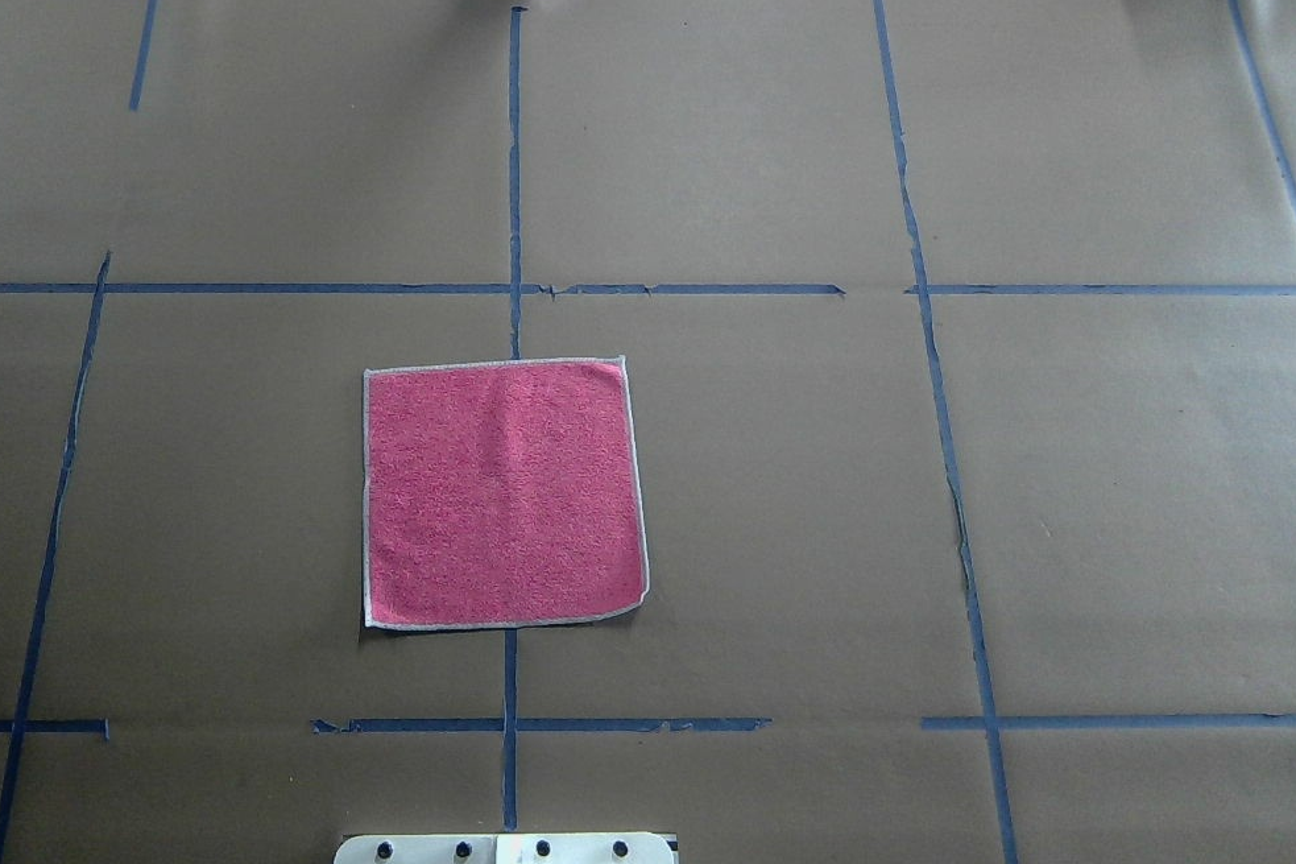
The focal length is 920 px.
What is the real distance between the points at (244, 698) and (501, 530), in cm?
25.3
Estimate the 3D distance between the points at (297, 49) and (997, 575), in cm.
86.5
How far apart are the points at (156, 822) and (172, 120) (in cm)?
67.1
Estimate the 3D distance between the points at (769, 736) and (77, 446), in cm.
65.4
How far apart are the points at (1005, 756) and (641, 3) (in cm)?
82.2
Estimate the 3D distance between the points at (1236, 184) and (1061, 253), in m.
0.212
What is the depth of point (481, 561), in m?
0.799
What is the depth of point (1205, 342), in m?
0.886
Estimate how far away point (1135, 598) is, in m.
0.796
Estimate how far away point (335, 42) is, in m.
1.001
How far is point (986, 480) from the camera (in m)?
0.829
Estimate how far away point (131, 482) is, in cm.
82.3
